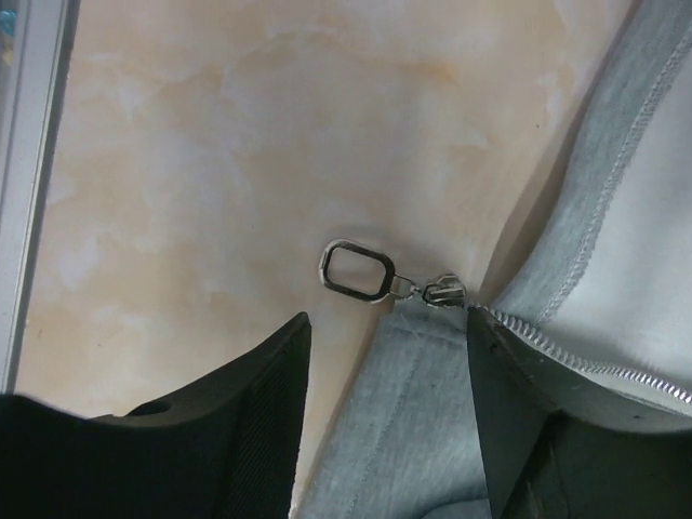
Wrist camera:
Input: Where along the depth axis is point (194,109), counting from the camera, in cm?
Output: around 13.8 centimetres
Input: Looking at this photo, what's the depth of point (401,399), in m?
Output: around 0.162 metres
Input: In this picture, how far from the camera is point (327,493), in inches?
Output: around 6.8 inches
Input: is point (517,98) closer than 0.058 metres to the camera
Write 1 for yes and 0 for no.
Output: 0
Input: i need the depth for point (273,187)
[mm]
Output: around 143 millimetres
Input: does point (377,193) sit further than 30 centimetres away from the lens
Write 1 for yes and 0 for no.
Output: 0
